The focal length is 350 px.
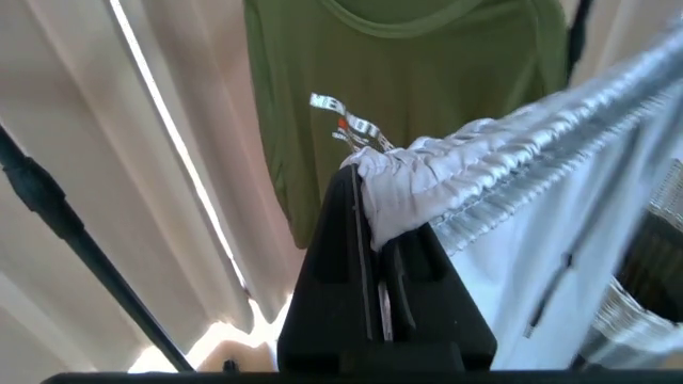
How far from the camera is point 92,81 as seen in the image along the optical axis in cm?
55.5

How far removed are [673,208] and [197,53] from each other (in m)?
1.152

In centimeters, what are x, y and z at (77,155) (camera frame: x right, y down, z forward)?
(-46.5, -6.3, 60.5)

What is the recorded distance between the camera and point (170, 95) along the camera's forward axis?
1.990 feet

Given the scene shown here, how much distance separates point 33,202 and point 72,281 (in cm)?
51.0

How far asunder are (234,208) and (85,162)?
290mm

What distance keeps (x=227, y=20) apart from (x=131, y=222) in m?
0.450

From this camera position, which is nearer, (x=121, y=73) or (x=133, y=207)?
(x=121, y=73)

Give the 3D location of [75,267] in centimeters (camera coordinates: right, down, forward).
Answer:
(-55.6, 16.2, 71.6)

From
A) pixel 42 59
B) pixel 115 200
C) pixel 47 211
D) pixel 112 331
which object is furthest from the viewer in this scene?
pixel 112 331

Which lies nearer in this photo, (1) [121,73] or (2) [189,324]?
(1) [121,73]

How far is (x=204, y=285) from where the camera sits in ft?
2.880

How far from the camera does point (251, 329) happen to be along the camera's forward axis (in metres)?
1.022

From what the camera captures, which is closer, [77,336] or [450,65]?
[450,65]

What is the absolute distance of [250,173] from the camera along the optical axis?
0.747 metres

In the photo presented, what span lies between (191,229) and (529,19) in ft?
2.399

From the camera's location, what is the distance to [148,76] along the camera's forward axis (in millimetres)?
578

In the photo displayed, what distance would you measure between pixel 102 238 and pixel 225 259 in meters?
0.267

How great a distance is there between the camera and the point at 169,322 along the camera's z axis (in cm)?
89.9

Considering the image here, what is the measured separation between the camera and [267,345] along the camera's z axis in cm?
99.7

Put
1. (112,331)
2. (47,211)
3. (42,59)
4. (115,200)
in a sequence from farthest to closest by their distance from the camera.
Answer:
(112,331), (115,200), (42,59), (47,211)

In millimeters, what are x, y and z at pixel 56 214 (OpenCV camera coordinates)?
(-298, 26, 358)

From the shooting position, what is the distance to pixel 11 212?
618mm
